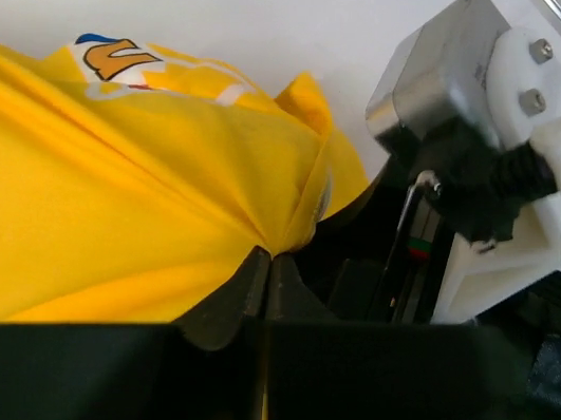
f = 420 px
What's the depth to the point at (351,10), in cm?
40.4 cm.
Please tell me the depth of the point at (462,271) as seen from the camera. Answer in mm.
135 mm.
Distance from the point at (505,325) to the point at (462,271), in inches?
1.0 in.
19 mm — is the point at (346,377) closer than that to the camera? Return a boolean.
False
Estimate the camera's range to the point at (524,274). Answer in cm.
12.4 cm.
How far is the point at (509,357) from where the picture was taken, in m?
0.031 m.
